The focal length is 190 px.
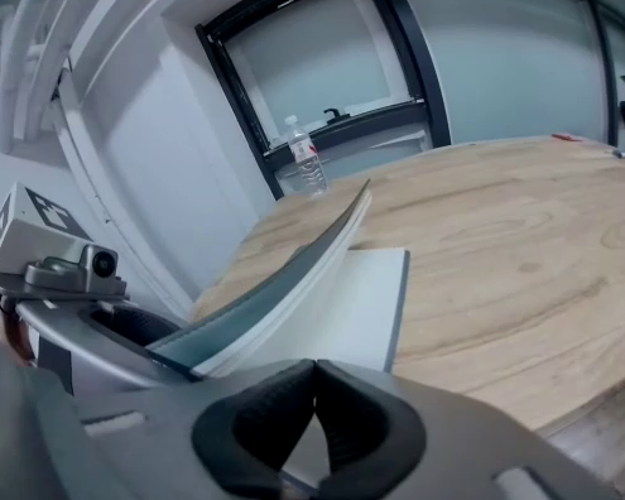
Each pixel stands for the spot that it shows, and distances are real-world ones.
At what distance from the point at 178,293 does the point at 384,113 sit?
4.937 ft

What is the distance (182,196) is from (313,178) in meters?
0.779

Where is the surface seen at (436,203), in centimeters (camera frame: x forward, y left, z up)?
(25.6, -18.6, 7.2)

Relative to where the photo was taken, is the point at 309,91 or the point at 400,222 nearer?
the point at 400,222

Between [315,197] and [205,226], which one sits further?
[205,226]

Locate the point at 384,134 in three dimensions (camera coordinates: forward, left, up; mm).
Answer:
(873, -363, 598)

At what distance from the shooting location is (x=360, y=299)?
0.521 ft

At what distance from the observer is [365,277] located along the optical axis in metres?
0.181

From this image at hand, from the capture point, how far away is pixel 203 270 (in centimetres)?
117.1

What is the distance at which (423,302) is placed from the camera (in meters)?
0.138

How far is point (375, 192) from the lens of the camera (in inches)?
15.24

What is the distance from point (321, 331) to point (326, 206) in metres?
0.328

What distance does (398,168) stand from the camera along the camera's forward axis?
49.5 cm

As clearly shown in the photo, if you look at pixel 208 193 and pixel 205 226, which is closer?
pixel 208 193

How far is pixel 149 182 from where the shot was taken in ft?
2.826

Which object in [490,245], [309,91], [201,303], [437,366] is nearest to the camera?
[437,366]

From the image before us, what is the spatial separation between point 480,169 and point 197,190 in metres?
1.076

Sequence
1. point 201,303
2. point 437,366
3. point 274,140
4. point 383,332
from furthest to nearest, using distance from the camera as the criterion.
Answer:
point 274,140 > point 201,303 > point 383,332 > point 437,366

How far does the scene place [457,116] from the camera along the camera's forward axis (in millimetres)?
738

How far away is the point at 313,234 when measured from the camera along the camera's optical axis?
326 mm

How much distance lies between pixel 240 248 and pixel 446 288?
15.98 inches

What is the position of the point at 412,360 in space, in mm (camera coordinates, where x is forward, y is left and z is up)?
(105, -66, -72)

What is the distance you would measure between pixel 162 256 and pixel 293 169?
3.592 ft
